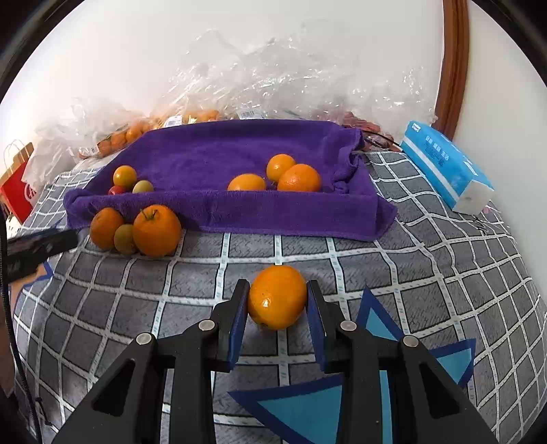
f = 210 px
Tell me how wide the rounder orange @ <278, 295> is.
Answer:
about 3 centimeters
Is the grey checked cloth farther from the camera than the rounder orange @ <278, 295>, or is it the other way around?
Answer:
the grey checked cloth
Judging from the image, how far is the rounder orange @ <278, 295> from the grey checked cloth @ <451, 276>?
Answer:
about 15 centimeters
